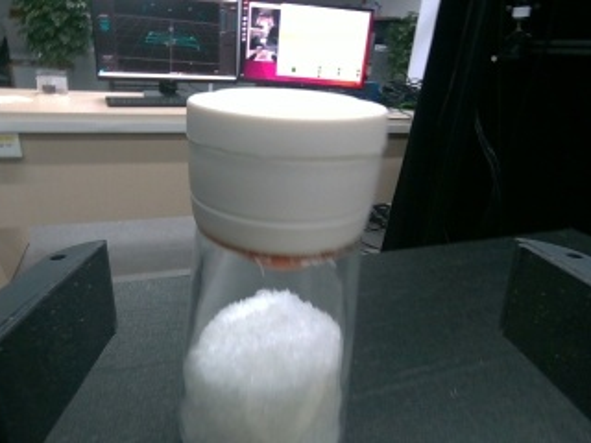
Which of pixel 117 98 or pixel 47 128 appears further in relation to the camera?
pixel 117 98

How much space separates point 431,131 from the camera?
4.370 feet

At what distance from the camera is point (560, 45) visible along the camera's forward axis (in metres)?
1.204

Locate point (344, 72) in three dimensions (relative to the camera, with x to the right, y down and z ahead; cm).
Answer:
(24.8, -76.0, 206.7)

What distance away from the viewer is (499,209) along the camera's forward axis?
136.2 centimetres

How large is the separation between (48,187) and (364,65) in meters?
1.560

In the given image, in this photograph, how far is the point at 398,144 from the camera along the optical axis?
1858 mm

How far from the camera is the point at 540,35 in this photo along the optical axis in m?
1.242

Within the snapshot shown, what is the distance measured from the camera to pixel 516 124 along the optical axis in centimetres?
132.6

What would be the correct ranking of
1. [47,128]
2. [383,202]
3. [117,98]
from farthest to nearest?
[383,202]
[117,98]
[47,128]

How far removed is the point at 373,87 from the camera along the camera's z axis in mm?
2220

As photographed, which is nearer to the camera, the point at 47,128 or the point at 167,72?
the point at 47,128

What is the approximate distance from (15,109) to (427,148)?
142.3 centimetres

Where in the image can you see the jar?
(279,185)

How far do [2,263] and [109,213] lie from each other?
1.808ft

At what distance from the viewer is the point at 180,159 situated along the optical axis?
1.534 metres

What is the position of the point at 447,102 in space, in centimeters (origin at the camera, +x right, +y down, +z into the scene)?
(47.4, -37.2, 127.7)

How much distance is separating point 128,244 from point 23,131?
0.934 meters
